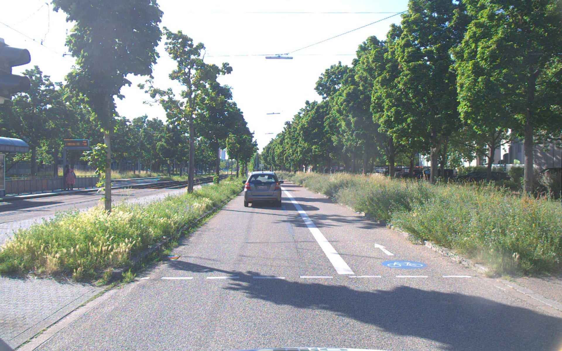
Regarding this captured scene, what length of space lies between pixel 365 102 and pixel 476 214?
32.5 metres

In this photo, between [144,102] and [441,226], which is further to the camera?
[144,102]

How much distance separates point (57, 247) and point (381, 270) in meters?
5.26

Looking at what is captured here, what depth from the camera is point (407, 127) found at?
30.5m

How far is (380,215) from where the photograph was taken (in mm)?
14022

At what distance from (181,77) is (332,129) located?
37.0m

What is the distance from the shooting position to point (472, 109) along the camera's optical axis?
64.1 feet

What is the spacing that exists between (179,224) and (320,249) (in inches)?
168

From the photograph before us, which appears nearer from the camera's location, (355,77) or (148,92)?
(148,92)

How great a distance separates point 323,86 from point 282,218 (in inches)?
2044

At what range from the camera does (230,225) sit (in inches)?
549

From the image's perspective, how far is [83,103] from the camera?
10.2m

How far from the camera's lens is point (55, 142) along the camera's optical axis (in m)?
57.8

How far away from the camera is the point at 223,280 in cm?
690

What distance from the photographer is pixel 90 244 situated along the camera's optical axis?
7.84 m

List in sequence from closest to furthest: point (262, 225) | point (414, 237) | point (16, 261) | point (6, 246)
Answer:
point (16, 261) < point (6, 246) < point (414, 237) < point (262, 225)

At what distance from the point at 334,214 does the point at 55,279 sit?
11143mm

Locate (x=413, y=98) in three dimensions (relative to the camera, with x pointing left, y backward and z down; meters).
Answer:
(-8.08, -29.95, -4.49)

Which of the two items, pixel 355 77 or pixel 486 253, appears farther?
pixel 355 77

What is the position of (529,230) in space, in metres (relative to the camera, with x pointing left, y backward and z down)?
(-4.01, -7.79, 0.91)

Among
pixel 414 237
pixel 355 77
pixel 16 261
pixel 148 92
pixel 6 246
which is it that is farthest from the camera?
pixel 355 77

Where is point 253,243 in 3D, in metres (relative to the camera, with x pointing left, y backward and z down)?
(0.70, -10.40, 1.49)

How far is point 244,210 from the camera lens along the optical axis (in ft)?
61.8
